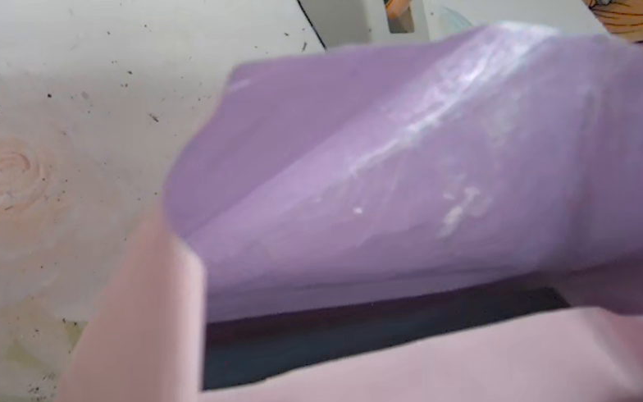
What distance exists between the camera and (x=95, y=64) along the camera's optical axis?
28.6cm

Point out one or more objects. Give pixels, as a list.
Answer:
- gift box (340, 338)

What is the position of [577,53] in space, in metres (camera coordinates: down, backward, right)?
(-0.024, -0.117, 0.041)

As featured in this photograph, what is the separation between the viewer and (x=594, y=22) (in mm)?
622

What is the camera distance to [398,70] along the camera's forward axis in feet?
0.316

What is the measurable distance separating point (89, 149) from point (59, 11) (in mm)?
91

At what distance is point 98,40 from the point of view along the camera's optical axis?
0.295m

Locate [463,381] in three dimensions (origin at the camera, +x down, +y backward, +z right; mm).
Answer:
(36, -138, 27)

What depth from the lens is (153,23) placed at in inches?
12.81

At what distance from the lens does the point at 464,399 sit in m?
0.136

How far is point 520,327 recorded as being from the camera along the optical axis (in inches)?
5.98

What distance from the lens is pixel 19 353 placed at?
0.654 feet
